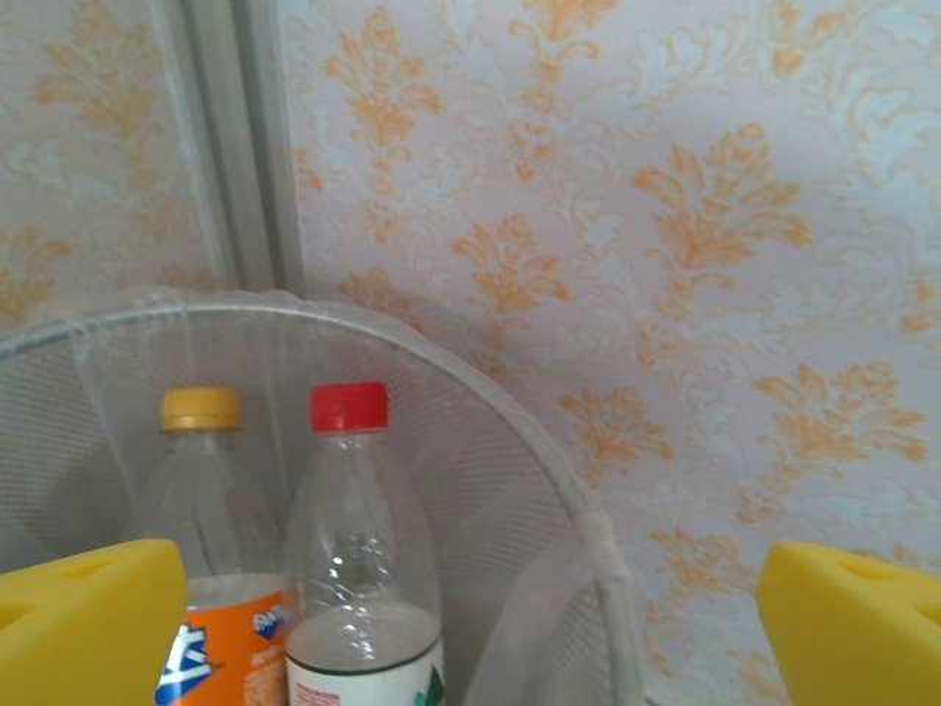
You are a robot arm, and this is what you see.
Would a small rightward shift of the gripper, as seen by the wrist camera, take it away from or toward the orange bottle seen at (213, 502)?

away from

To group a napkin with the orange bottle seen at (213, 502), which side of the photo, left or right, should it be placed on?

left

